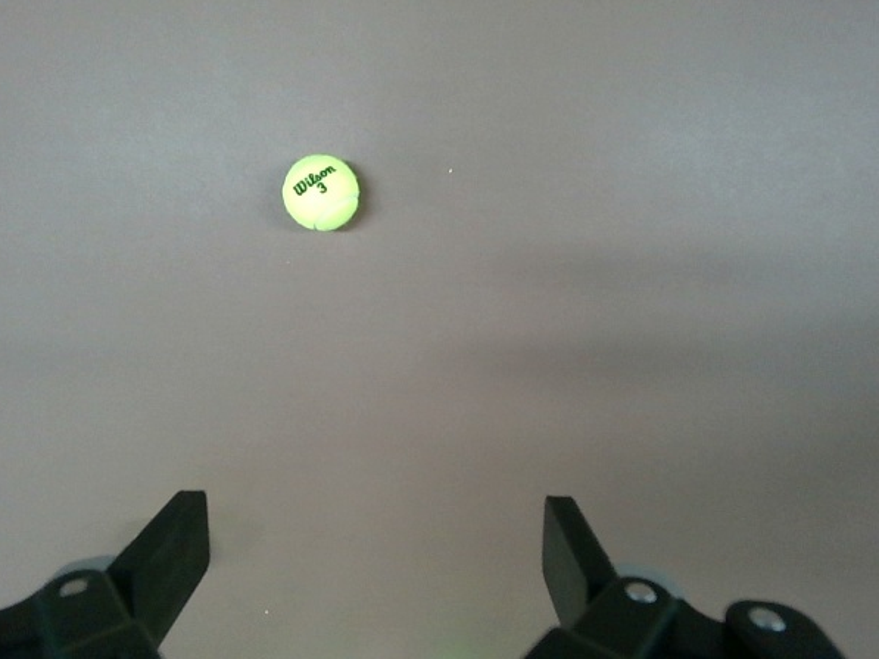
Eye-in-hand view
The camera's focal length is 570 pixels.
Prompt: to point at the ball at x=321, y=187 how must the gripper move in left right and up down
Response: left: 70 millimetres, then up: 141 millimetres

Prompt: How far is the ball at x=321, y=187 beyond where the jaws currently end, along the gripper axis?
Response: about 348 millimetres

